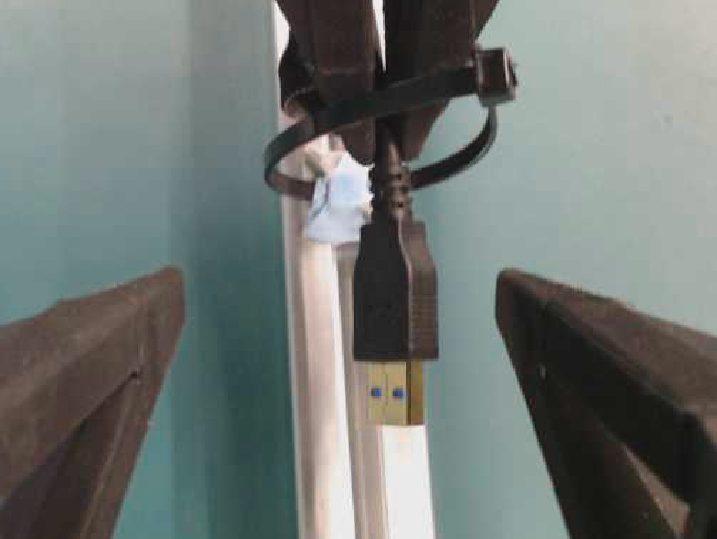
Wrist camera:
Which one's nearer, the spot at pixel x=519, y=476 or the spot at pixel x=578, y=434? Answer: The spot at pixel x=578, y=434
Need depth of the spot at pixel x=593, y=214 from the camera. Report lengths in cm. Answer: 25.2 centimetres
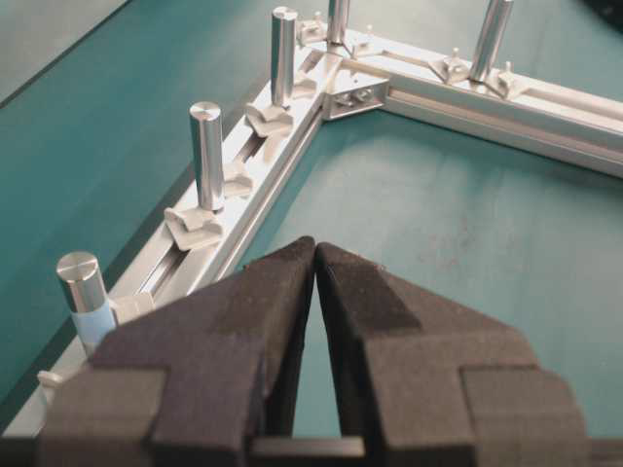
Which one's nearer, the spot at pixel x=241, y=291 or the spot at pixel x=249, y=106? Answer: The spot at pixel x=241, y=291
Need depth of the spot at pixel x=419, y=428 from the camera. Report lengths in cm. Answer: 6.4 centimetres
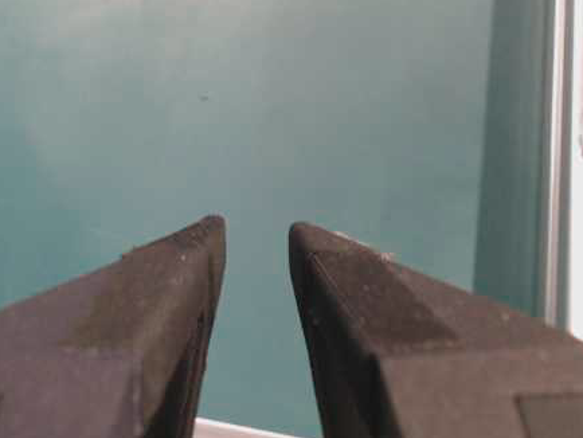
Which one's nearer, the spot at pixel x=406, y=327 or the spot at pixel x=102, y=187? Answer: The spot at pixel x=406, y=327
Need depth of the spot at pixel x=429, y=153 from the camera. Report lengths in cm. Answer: 32.6 centimetres
